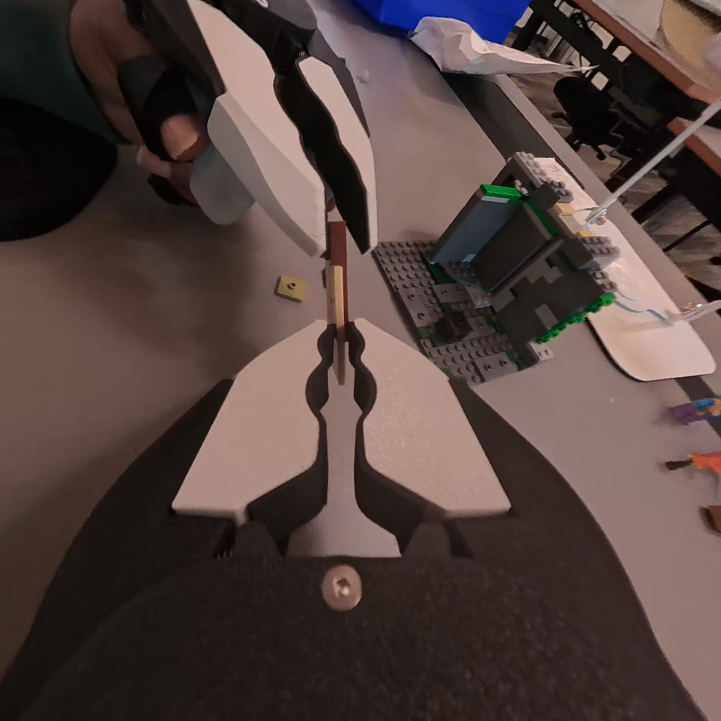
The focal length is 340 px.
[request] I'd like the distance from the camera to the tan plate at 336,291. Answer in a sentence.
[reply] The tan plate at 336,291 sits about 130 millimetres away.
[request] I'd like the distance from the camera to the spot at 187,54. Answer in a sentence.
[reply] The spot at 187,54 sits about 98 millimetres away.
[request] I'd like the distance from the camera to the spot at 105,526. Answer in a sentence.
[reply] The spot at 105,526 sits about 59 millimetres away.
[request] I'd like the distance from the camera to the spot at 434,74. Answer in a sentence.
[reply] The spot at 434,74 sits about 484 millimetres away.
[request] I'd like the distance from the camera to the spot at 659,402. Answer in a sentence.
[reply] The spot at 659,402 sits about 314 millimetres away.
